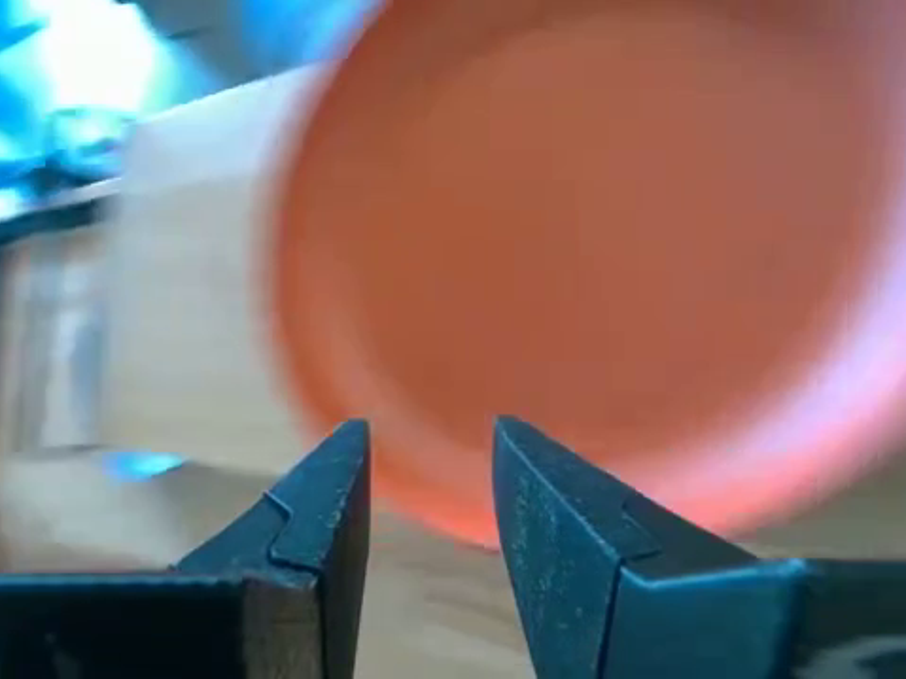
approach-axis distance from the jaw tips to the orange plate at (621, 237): 0.102 m.
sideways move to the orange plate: 0.069 m right.
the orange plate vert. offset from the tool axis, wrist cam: 0.017 m up.
